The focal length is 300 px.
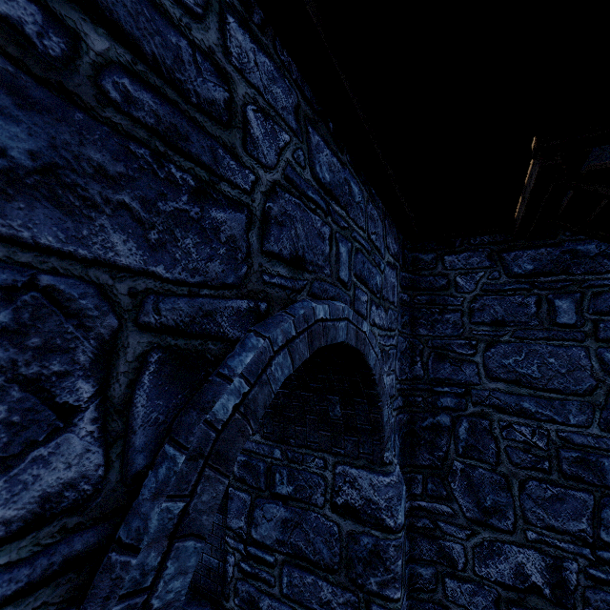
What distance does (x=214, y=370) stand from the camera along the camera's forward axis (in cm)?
130

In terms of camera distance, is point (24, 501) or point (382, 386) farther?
point (382, 386)

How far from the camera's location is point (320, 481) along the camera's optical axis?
3.70 meters

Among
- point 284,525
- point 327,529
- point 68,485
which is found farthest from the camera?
point 284,525

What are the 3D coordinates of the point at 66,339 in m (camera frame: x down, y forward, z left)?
(0.10, 0.83, 0.65)

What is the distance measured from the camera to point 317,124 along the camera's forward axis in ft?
7.28

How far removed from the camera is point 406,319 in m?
4.77

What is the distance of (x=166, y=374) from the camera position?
3.62ft

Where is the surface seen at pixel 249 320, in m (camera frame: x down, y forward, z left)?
(0.08, 1.51, 0.28)

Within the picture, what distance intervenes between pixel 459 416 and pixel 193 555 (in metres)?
4.40

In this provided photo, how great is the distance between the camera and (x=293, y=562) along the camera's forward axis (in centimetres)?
373

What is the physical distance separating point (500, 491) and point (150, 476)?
4.87 meters

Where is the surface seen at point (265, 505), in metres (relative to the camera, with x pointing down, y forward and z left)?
(2.64, 4.02, 0.52)

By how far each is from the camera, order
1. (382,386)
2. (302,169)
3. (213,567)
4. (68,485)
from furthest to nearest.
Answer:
(213,567) > (382,386) > (302,169) > (68,485)

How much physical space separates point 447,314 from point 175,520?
4.61 m

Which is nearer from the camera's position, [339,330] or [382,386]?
[339,330]

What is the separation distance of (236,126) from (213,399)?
125cm

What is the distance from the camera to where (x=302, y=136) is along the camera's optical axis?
6.61ft

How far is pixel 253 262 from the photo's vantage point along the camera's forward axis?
1.54 meters

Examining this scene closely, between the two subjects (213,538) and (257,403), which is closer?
(257,403)

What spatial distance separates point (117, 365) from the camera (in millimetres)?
954

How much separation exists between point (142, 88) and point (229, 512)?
493 cm

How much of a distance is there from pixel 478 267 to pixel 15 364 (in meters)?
5.16
